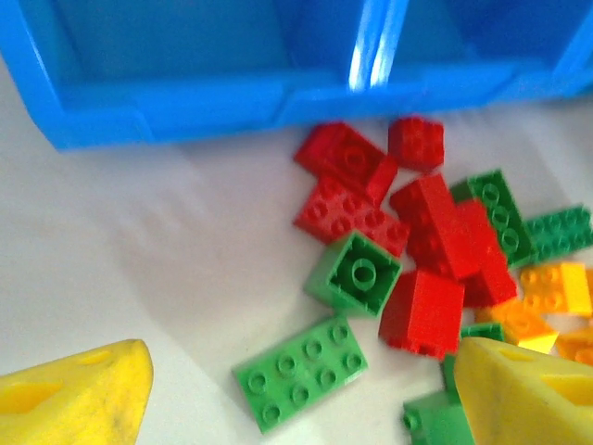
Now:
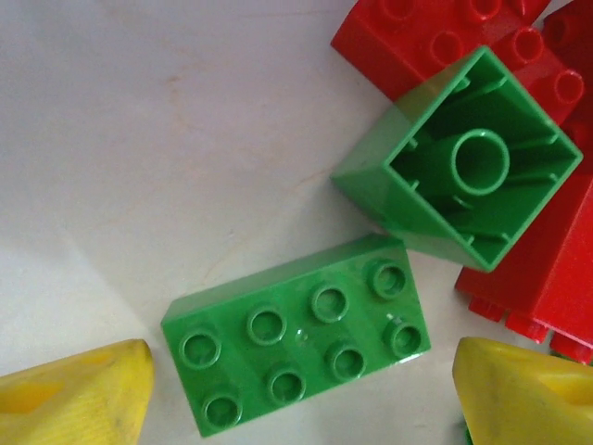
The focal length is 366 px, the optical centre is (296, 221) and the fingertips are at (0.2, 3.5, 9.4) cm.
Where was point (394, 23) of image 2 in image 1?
[319, 216]
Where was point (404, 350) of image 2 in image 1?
[354, 367]
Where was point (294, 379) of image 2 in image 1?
[304, 392]
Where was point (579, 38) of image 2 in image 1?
[403, 207]
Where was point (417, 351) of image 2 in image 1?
[360, 367]
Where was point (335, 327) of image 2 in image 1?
[319, 361]
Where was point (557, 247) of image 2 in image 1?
[411, 302]
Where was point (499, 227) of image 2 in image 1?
[379, 298]
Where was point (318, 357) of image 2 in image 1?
[314, 379]
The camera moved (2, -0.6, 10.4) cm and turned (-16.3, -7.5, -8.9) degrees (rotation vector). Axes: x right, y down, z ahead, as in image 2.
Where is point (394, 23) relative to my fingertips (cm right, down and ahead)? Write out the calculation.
Same point in image 1: (319, 216)
Lens distortion: small
Without the rotation = (319, 216) rotated by (16.3, 7.5, 8.9) degrees = (379, 116)
Parallax in y = 116 - 23 = 93 px
Pixels from centre = 116 - 221 = -105 px
Depth = (focal length * move down - pixels from centre * move ahead) / parallax = (366 * (-0.6) - (-105) * 10.4) / 93 = (-219.6 - (-1092)) / 93 = 872.4 / 93 = 9.4 cm
Right of the camera = (x - centre x) * depth / focal length = (394 - 296) * 9.4 / 366 = 2.5 cm
Down from the camera = (y - centre y) * depth / focal length = (23 - 221) * 9.4 / 366 = -5.1 cm
Offset = (right, down, depth) - fingertips = (2.5, -5.1, 9.4) - (0.2, 3.5, 9.4) = (2.3, -8.6, 0.0) cm
If I closed now, would that point be between the fingertips? no
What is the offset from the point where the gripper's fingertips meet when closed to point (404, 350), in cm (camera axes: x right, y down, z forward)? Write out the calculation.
Same point in image 1: (354, 367)
Lens distortion: small
Without the rotation = (354, 367) rotated by (16.3, 7.5, 8.9) degrees = (384, 269)
Parallax in y = 269 - 350 = -81 px
Pixels from centre = 269 - 221 = 48 px
Depth = (focal length * move down - pixels from centre * move ahead) / parallax = (366 * (-0.6) - 48 * 10.4) / (-81) = (-219.6 - 499.2) / (-81) = -718.8 / (-81) = 8.9 cm
Right of the camera = (x - centre x) * depth / focal length = (404 - 296) * 8.9 / 366 = 2.6 cm
Down from the camera = (y - centre y) * depth / focal length = (350 - 221) * 8.9 / 366 = 3.1 cm
Offset = (right, down, depth) - fingertips = (2.6, 3.1, 8.9) - (0.2, 3.5, 9.4) = (2.4, -0.4, -0.5) cm
If I closed now, would that point be between the fingertips? maybe
